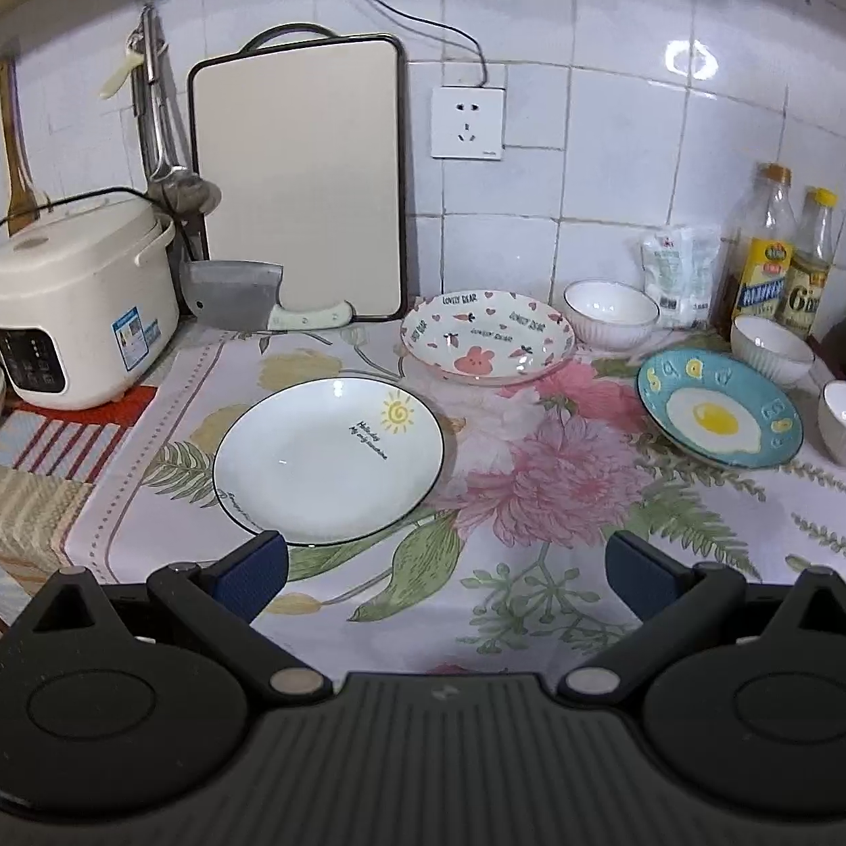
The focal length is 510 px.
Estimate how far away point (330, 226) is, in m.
0.587
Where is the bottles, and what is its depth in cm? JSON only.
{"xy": [763, 276], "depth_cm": 55.9}
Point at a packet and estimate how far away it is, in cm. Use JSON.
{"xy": [679, 271], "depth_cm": 59.4}
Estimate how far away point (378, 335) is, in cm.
62.1
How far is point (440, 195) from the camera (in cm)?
60.0
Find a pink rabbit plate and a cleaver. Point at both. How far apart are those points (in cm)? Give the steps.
Pink rabbit plate: at (487, 335), depth ≈ 61.2 cm
Cleaver: at (240, 305), depth ≈ 62.9 cm
Difference in the image plane ≈ 32.8 cm
Depth difference = 62.9 - 61.2 = 1.7 cm
Straight-line distance = √(difference in the image plane² + depth difference²) = √(32.8² + 1.7²) = 32.8 cm
